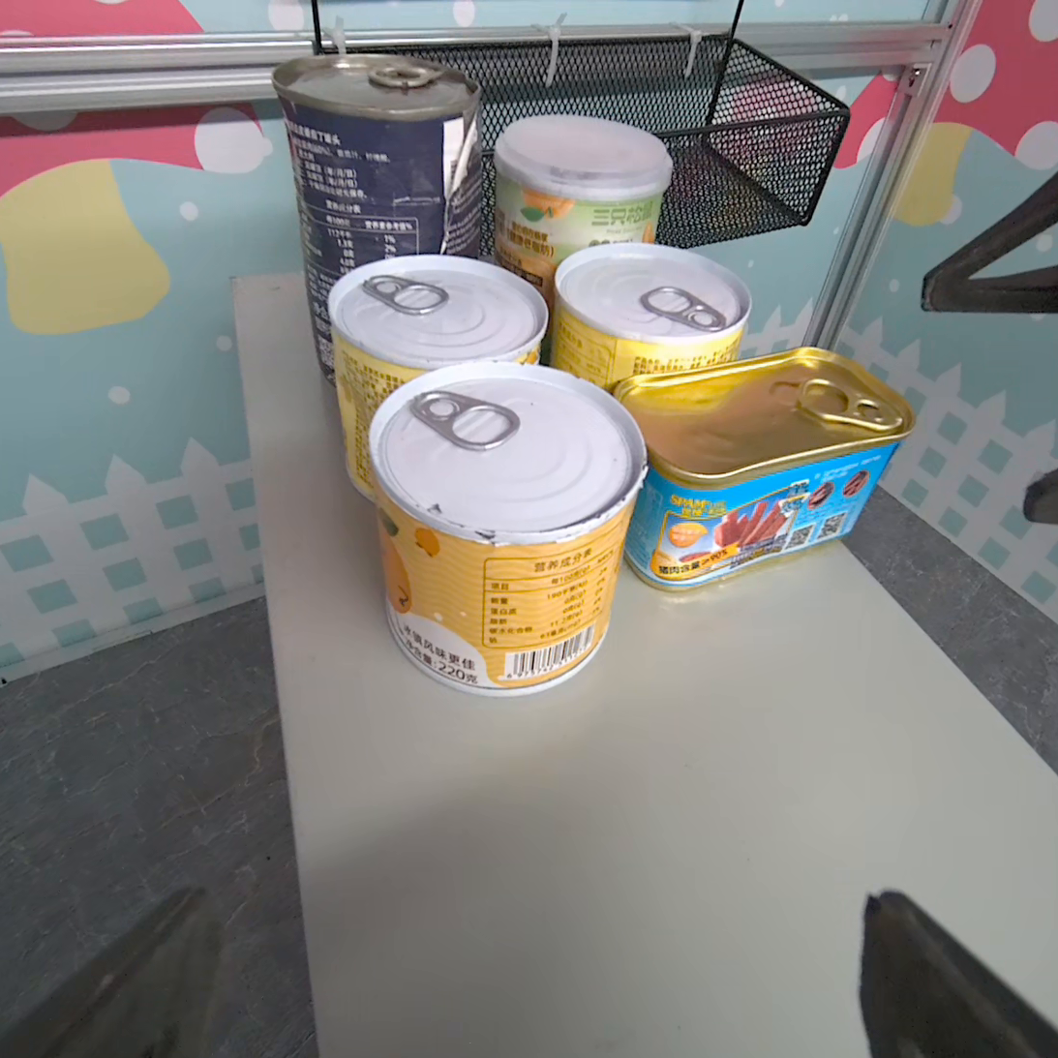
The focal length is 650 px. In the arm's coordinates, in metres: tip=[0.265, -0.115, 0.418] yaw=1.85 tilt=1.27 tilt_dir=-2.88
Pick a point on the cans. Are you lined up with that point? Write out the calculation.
Cans: at (502, 525)
Spot straight below the gripper: (513, 1046)
Gap right in the picture ≈ -0.007 m
Gap up in the picture ≈ 0.086 m
Picture right, in the arm's axes = (cos(yaw), sin(yaw)) = (cos(1.85), sin(1.85)) = (-0.276, 0.961)
Picture up, in the arm's axes = (-sin(yaw), cos(yaw)) = (-0.961, -0.276)
Move = gap right × picture right + gap up × picture up = -0.007 × (-0.276, 0.961) + 0.086 × (-0.961, -0.276) = (-0.081, -0.030) m
Target = tip + move = (0.265, -0.115) + (-0.081, -0.030) = (0.184, -0.145) m
Distance to move = √((-0.081)² + (-0.030)²) = 0.086 m
Lined up (within 0.02 m)? 0.086 ≥ 0.02, so no
